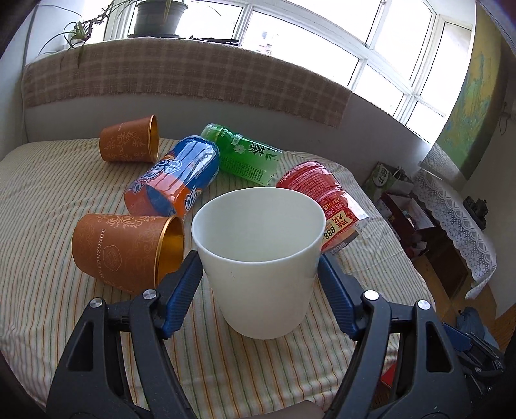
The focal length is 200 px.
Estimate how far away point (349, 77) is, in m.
1.130
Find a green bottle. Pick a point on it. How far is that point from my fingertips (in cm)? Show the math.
Where the fingertips would meet: pixel (258, 256), depth ≈ 13.1 cm
Green bottle: pixel (251, 160), depth ≈ 26.1 cm
Forward = object depth − fingertip depth = 26.1 − 13.1 = 13.0 cm
Right of the fingertips ≈ -0.9 cm
Down from the fingertips ≈ -9.3 cm
Total distance = √(forward² + right² + down²) = √(13.0² + (-0.9)² + (-9.3)²) = 16.0 cm
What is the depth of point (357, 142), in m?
0.578
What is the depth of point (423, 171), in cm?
76.2
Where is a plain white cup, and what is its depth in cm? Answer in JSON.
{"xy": [258, 239], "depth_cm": 14.7}
